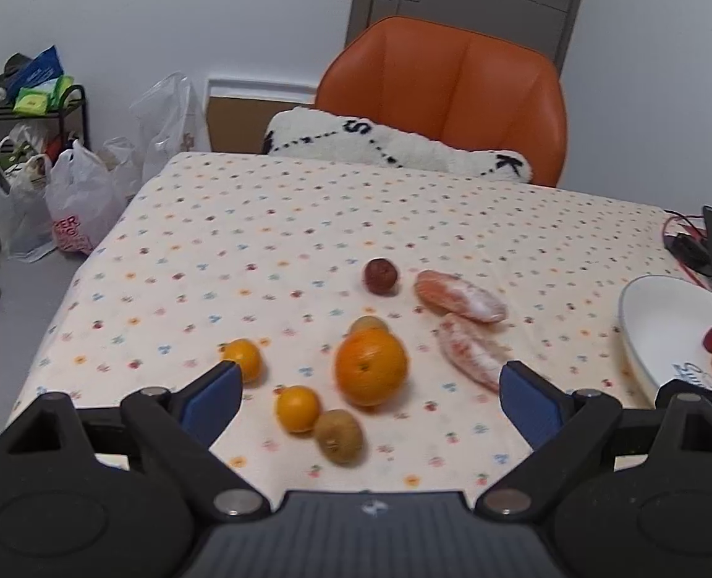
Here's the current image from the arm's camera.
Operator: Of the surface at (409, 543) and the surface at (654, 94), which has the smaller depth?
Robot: The surface at (409, 543).
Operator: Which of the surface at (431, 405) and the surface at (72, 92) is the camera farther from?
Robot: The surface at (72, 92).
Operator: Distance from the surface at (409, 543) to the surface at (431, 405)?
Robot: Approx. 22.1 cm.
